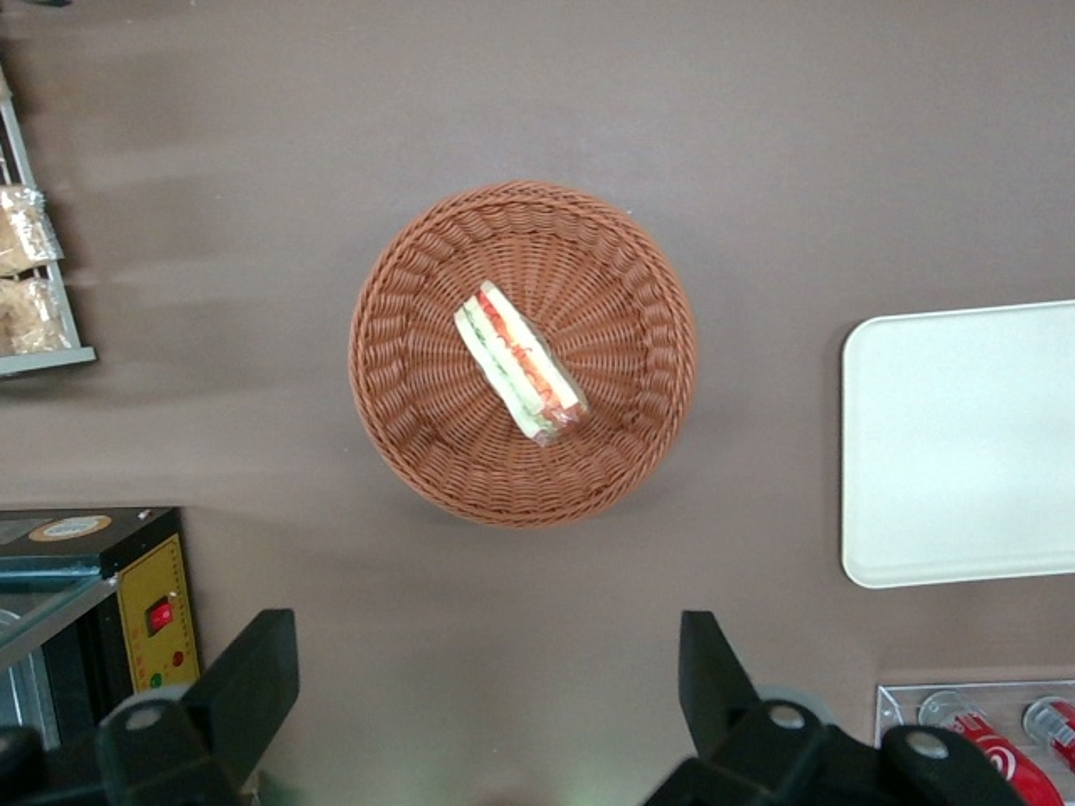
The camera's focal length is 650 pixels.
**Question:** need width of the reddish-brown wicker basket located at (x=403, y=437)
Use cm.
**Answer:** 29.1

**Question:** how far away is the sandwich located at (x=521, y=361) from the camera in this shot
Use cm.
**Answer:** 50.3

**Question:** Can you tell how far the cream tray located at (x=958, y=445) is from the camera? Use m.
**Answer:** 0.613

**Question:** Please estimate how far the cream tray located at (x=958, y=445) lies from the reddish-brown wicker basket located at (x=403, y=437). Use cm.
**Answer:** 51.9

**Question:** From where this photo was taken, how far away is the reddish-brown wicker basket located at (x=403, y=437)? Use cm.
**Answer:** 58.3

